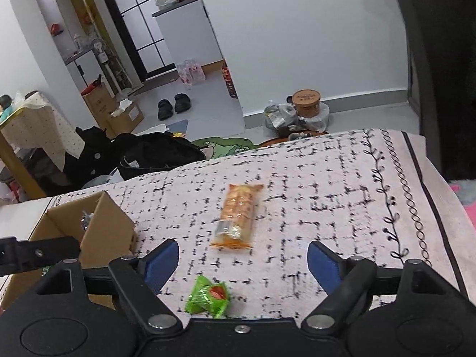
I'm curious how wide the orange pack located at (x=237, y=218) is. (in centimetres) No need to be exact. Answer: 4cm.
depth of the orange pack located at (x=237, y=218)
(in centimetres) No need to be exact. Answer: 31cm.
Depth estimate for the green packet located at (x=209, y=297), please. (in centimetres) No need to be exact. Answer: 24cm.
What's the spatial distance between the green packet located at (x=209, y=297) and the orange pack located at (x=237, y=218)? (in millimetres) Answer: 102mm.
